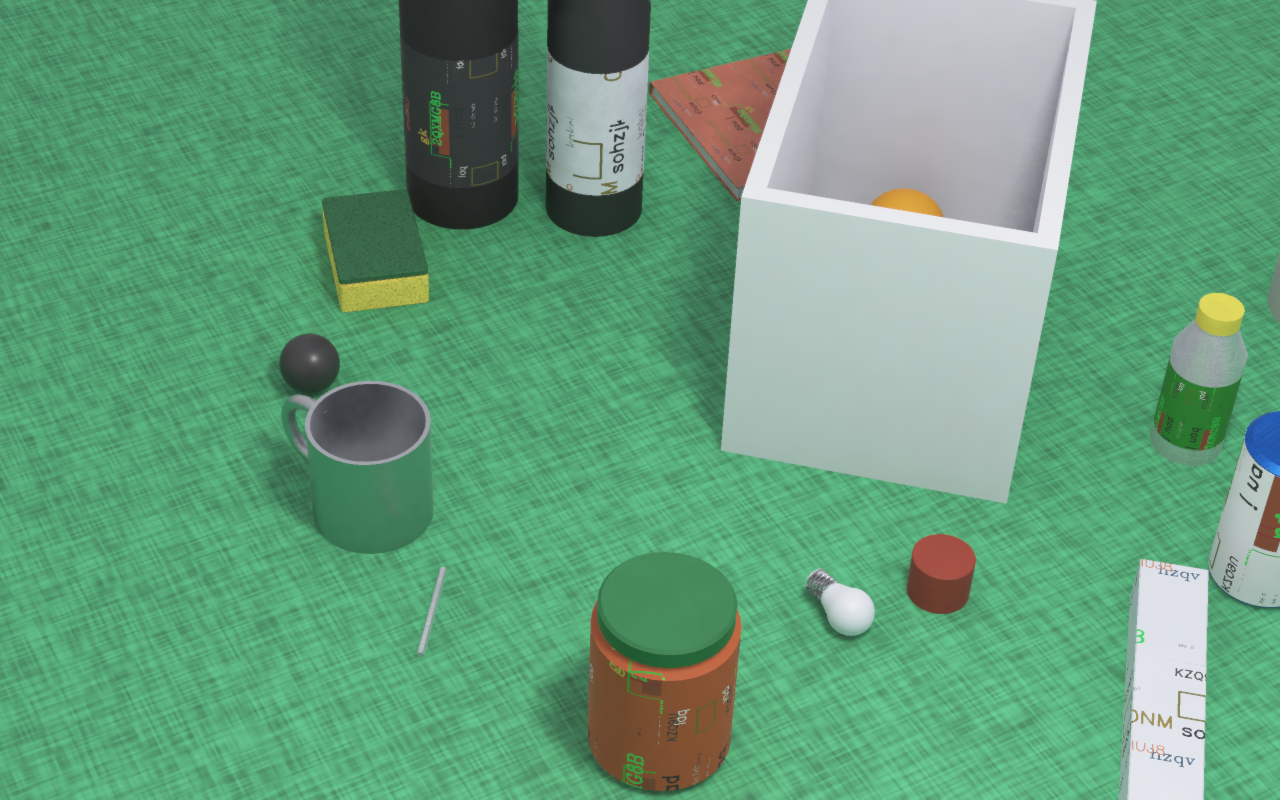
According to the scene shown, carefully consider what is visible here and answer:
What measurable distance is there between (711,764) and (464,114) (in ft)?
1.872

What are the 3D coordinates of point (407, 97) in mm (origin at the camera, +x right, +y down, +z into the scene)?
(-175, -227, 1692)

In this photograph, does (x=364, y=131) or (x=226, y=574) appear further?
(x=364, y=131)

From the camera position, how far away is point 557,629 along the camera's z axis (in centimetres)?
144.0

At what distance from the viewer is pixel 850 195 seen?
175.7 cm

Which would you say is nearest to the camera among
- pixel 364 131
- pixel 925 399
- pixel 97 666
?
pixel 97 666

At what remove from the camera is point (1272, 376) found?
1650 mm

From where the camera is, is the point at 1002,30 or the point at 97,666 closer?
the point at 97,666

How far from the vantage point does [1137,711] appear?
1355 millimetres

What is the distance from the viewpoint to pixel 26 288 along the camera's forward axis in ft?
5.496

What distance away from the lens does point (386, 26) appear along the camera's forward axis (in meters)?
1.958

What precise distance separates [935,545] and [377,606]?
0.363 meters

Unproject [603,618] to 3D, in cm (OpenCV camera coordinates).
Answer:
(-2.1, 12.4, 128.1)

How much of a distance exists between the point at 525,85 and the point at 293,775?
746mm

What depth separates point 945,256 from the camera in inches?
55.79

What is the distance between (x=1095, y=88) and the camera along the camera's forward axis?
1.924m

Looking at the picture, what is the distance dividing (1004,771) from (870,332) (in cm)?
29.8

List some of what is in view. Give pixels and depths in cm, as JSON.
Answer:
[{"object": "ball", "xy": [309, 363], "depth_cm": 157.0}, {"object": "sponge", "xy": [375, 250], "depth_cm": 167.0}]
